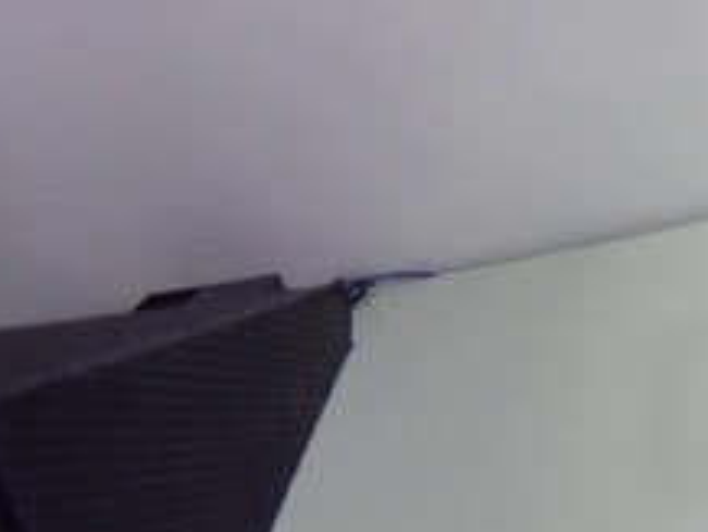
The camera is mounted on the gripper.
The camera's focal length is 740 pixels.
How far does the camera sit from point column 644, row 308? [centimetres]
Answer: 67.2 centimetres from the camera.
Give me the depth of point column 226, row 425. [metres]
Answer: 0.083 metres or so.
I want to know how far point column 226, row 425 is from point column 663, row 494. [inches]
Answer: Straight line: 18.1 inches.
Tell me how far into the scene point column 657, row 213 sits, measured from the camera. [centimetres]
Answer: 80.6 centimetres.
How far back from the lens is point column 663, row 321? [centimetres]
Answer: 64.2 centimetres from the camera.
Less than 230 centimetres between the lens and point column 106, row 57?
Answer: Yes
